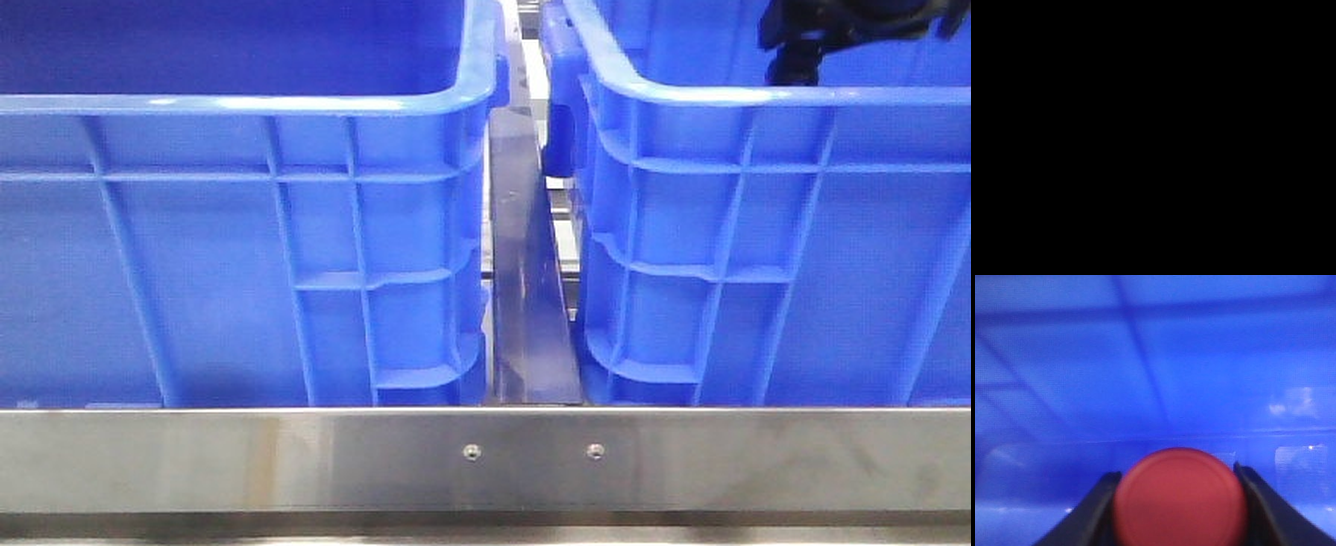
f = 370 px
distance from camera to the red button near (1179, 513) (cm): 9.9
distance from camera to pixel (1086, 542) (cm): 7.7
distance from camera to pixel (1002, 320) (cm): 14.8
distance from camera to pixel (1129, 485) (cm): 10.3
distance from camera to pixel (1127, 446) (cm): 25.1
distance from camera to pixel (1223, 537) (cm): 9.5
depth reading for pixel (1031, 401) (cm): 20.8
sensor-to-pixel (1043, 378) distance (cm): 18.6
